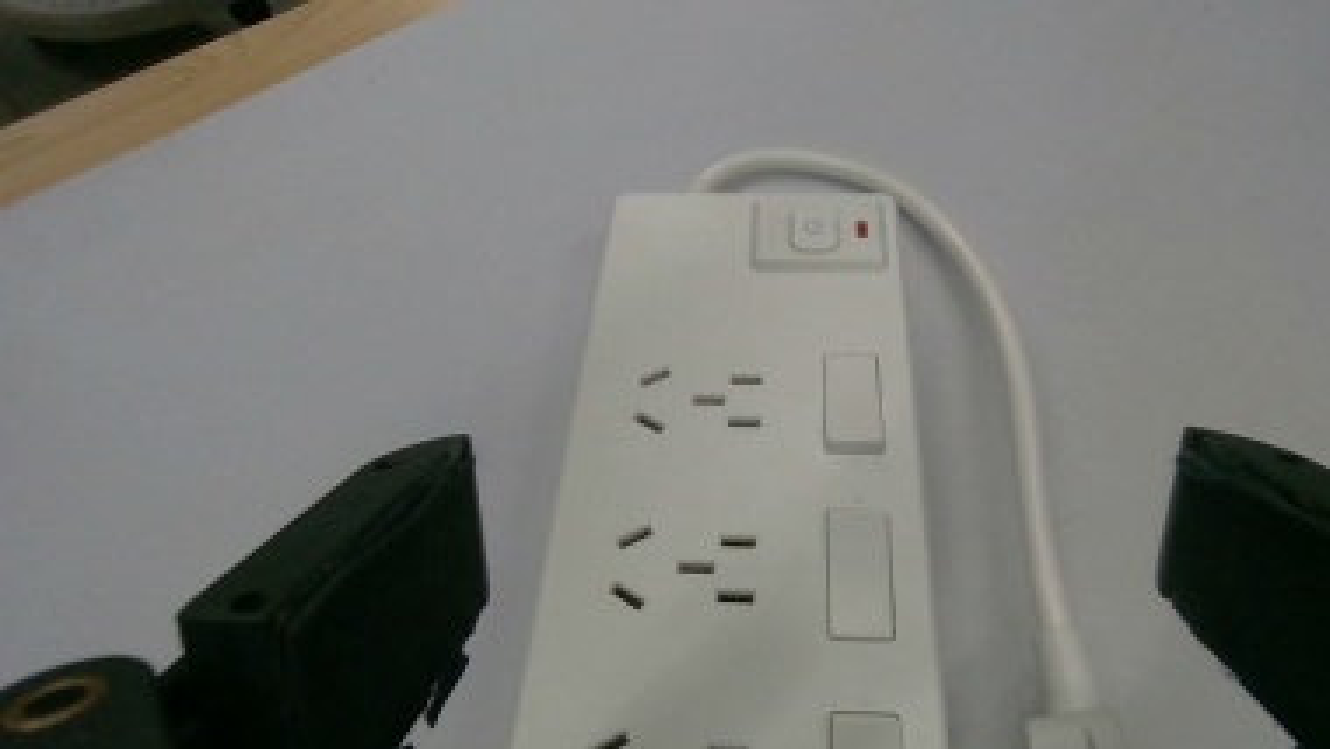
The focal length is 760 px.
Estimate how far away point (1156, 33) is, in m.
0.309
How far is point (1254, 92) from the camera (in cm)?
28.7
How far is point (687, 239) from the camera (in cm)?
22.0
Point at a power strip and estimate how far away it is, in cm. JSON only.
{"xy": [733, 691], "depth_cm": 15.3}
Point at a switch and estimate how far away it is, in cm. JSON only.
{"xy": [852, 376], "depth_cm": 19.3}
